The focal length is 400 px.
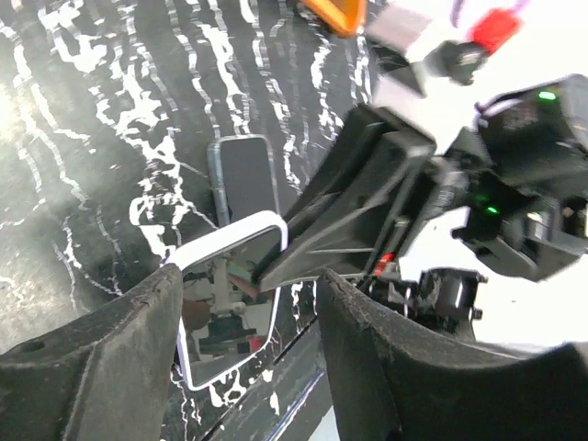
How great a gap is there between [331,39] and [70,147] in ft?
1.208

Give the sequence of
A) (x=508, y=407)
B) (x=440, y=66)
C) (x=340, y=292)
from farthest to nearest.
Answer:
(x=440, y=66), (x=340, y=292), (x=508, y=407)

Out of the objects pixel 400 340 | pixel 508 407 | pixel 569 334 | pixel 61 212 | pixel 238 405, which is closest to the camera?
pixel 508 407

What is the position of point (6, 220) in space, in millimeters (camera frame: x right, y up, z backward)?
(-167, 0, -214)

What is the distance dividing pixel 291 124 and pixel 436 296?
0.271 metres

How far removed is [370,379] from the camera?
8.3 centimetres

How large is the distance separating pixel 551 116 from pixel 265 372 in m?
0.324

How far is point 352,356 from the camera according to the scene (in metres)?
0.098

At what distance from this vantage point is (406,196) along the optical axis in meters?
0.248

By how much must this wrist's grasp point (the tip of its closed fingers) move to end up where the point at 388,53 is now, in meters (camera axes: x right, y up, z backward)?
(0.068, 0.110, -0.074)

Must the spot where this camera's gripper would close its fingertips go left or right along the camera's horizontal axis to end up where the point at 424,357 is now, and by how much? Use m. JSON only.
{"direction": "right", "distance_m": 0.038}

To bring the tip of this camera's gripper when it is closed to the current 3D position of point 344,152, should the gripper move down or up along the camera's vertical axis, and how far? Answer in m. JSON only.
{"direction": "up", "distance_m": 0.062}

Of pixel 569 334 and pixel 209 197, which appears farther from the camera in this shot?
pixel 569 334

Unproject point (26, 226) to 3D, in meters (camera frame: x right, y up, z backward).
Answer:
(-0.161, -0.003, -0.222)

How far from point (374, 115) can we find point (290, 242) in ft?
0.306

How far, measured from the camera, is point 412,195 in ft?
0.823

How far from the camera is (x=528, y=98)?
0.256m

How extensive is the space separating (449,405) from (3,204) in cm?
24.8

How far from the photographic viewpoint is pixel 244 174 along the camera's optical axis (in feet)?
1.191

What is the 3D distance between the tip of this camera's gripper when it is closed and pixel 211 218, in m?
0.204

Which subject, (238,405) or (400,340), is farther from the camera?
(238,405)

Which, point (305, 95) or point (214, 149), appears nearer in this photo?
point (214, 149)

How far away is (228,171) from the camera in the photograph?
34.6 cm

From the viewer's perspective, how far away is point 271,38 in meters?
0.408

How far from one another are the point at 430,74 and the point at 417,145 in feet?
0.123

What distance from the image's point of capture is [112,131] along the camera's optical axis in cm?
26.8

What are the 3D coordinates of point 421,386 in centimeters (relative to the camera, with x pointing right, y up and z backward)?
(1.8, -2.4, -5.9)
